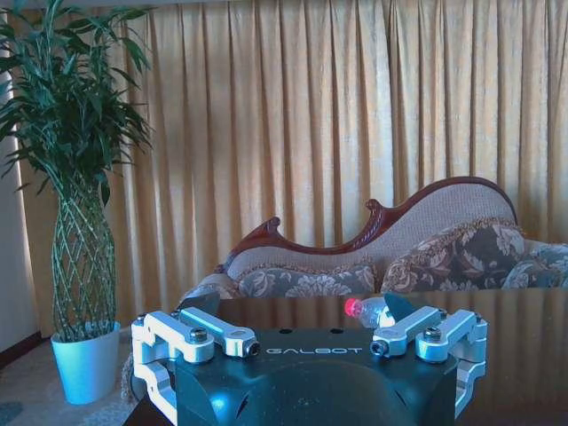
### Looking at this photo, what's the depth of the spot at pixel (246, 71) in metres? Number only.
2.43

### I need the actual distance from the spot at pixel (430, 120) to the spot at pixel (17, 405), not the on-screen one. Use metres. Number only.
3.04

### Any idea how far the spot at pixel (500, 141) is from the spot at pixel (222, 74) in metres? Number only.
2.03

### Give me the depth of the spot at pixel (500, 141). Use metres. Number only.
2.50

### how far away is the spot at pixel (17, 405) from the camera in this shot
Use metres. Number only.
1.82

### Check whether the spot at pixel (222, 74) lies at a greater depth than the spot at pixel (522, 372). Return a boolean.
True

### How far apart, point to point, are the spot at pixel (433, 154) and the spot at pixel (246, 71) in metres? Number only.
1.45

